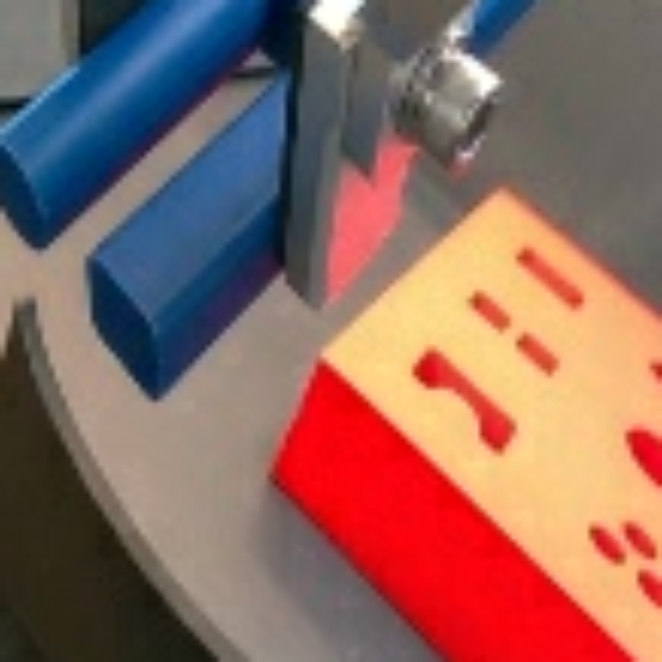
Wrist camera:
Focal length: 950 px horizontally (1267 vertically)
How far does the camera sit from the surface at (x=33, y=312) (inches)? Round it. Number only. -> 10
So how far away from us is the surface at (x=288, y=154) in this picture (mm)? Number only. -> 123
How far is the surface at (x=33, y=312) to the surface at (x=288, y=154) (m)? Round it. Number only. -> 0.16
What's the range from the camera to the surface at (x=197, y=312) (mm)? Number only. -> 126
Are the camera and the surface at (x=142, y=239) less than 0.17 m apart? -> yes
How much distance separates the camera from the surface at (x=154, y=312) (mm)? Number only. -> 122
